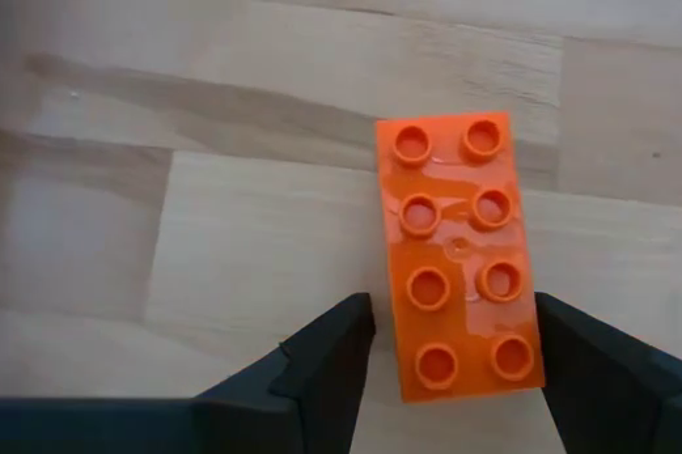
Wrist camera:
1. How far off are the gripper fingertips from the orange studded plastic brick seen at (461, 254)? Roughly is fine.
2 centimeters.
